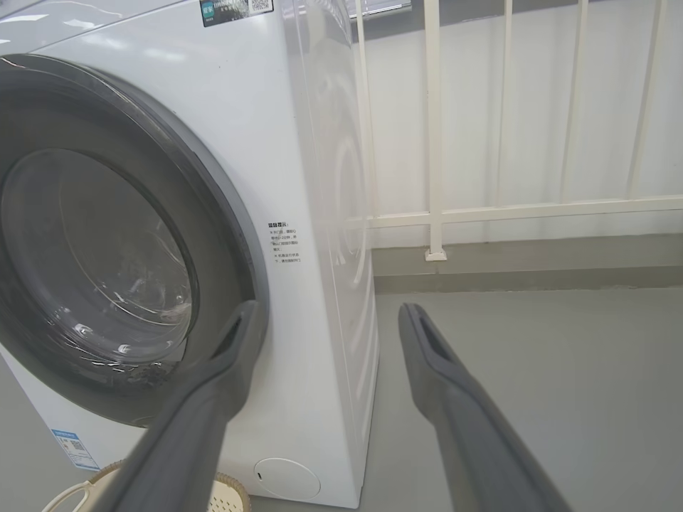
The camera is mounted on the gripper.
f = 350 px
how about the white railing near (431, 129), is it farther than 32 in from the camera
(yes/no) Yes.
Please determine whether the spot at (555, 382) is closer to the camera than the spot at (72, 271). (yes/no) No.
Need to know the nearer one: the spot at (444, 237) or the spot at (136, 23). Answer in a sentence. Measured from the camera, the closer of the spot at (444, 237) and the spot at (136, 23) is the spot at (136, 23).
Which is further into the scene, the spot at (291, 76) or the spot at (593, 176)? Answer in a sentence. Comparing the spot at (593, 176) and the spot at (291, 76), the more distant object is the spot at (593, 176).
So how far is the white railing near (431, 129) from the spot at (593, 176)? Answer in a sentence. The vector from the white railing near (431, 129) to the spot at (593, 176) has a length of 21.3 in.
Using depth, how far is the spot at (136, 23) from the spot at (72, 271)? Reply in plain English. Straight-line distance, the spot at (136, 23) to the spot at (72, 271): 14.9 in.
